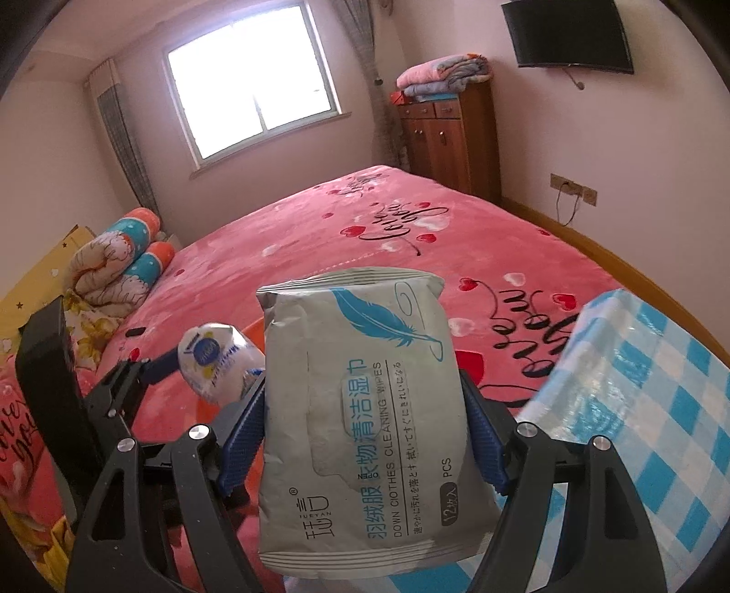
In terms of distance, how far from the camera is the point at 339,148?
2.36 metres

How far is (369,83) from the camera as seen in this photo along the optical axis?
2021 millimetres

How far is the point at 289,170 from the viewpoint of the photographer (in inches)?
91.63

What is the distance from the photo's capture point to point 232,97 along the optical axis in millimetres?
1849

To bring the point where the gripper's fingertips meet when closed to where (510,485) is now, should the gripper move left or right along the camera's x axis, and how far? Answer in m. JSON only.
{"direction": "right", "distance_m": 0.038}

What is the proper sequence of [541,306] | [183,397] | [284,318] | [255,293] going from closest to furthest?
[284,318] → [541,306] → [183,397] → [255,293]

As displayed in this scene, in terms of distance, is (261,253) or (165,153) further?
(165,153)

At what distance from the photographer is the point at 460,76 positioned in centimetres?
122.6

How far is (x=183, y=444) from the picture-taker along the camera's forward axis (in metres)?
0.06

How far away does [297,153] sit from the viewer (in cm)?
227.4

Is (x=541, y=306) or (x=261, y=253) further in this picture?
(x=261, y=253)

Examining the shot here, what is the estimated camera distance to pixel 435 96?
1.53 meters

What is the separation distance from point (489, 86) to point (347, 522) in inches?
84.22

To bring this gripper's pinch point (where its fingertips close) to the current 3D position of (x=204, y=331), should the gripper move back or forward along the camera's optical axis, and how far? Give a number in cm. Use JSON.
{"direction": "forward", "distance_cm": 6.1}

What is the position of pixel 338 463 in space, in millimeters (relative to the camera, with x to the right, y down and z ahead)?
(-10, 55, 84)

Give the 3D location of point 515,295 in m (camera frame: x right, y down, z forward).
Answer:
(0.307, -0.013, 0.527)

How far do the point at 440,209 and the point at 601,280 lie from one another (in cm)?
56.3

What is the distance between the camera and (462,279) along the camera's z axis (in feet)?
2.00

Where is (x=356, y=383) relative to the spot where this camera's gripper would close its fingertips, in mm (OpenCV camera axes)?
(-5, -7, -31)

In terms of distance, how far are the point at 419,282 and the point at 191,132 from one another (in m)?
2.81

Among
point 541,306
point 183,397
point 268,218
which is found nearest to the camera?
point 541,306

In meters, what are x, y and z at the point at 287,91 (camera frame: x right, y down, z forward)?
(-0.746, -1.963, 2.010)

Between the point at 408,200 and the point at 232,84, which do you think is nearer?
the point at 408,200

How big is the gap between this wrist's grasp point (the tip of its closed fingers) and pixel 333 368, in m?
0.03

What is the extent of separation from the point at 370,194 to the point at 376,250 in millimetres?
524

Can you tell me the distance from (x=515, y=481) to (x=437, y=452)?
0.113ft

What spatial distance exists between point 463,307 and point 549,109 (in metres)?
1.47
